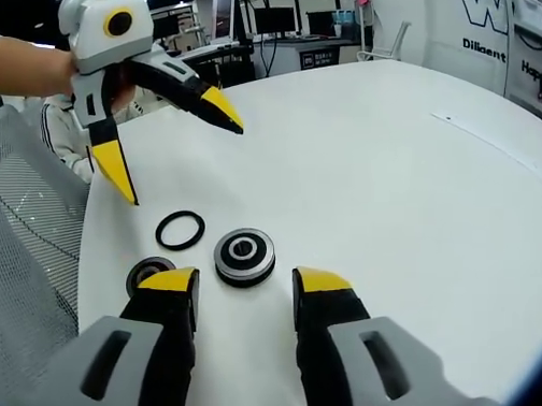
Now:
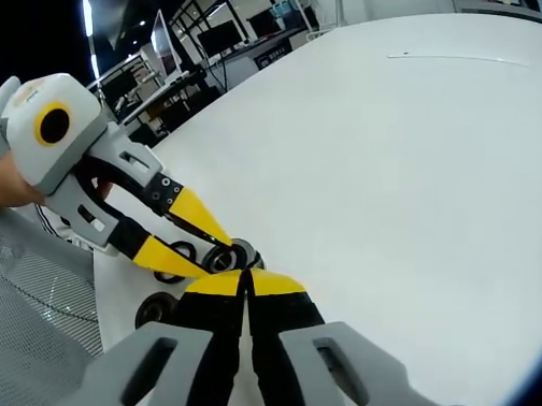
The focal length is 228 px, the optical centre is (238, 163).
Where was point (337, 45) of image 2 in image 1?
[387, 77]
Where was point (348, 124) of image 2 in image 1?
[378, 162]
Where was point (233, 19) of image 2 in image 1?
[294, 8]
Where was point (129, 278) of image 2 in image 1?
[125, 232]
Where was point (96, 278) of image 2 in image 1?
[86, 216]
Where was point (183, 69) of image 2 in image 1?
[234, 38]
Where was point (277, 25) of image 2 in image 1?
[334, 30]
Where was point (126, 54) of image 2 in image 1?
[178, 0]
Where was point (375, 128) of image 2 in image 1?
[400, 178]
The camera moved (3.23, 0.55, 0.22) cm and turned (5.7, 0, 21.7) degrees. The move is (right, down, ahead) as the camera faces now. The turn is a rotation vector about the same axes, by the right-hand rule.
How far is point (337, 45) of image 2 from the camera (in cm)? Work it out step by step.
Same point in image 1: (387, 77)
Lens distortion: too large to triangulate
Estimated depth ≈ 56.1 cm
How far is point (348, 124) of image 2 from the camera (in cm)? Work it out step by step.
Same point in image 1: (378, 162)
Lens distortion: too large to triangulate
Estimated depth ≈ 22.8 cm
